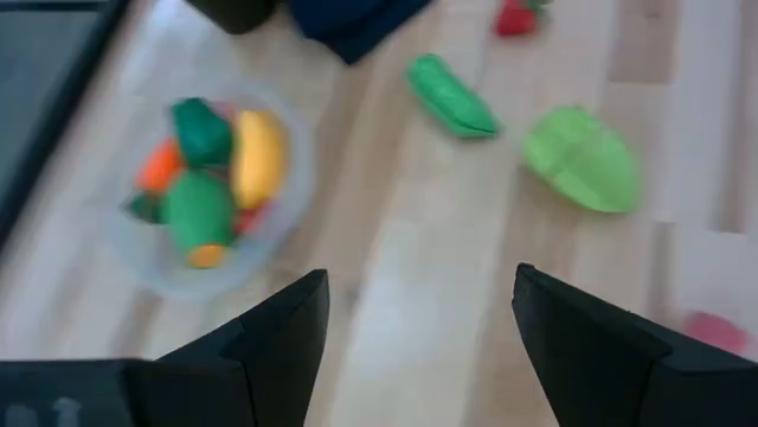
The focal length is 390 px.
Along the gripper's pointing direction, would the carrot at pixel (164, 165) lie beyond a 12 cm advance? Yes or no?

Yes.

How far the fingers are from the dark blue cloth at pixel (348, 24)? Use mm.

Around 311 mm.

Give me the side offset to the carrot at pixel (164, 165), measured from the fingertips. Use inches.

7.7 in to the left.

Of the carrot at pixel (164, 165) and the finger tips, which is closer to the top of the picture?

The carrot at pixel (164, 165).

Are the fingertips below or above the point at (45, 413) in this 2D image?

Above.

